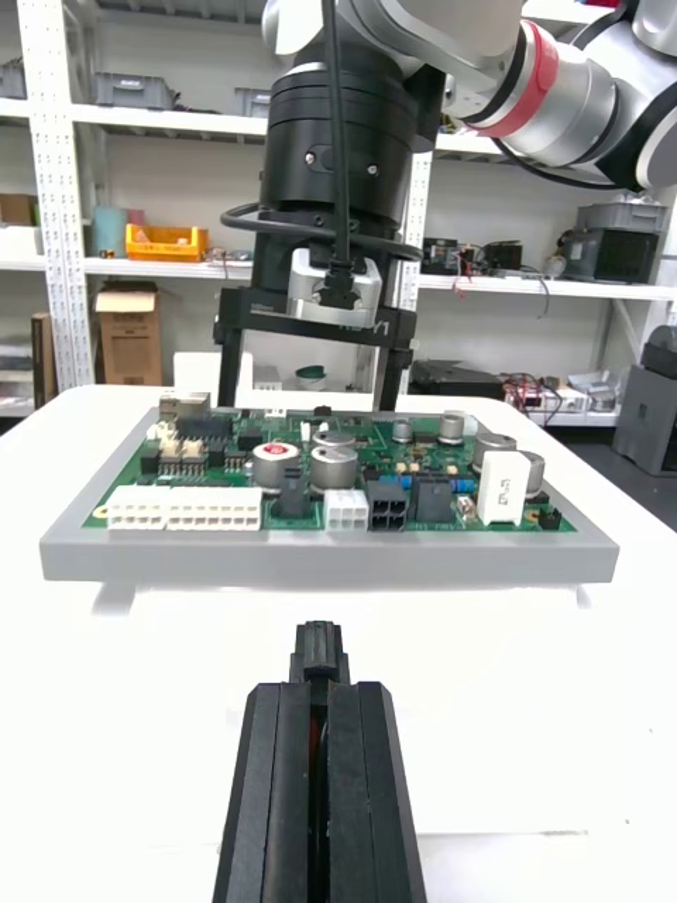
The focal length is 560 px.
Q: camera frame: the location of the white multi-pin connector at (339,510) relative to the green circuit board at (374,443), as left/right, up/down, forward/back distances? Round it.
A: left: 0.02 m, down: 0.02 m, back: 0.09 m
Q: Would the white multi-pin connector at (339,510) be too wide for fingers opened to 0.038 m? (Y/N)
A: N
